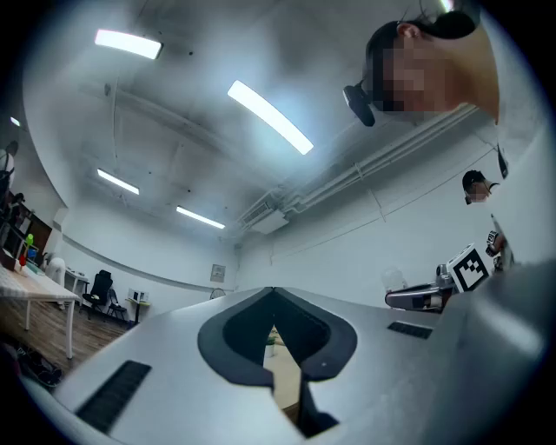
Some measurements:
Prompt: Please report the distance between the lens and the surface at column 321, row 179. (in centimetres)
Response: 287.4

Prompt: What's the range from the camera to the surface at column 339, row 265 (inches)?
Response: 85.0

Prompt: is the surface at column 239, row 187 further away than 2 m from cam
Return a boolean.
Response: True

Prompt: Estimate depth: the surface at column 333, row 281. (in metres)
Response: 2.130

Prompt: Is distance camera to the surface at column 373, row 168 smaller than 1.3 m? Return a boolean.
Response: False

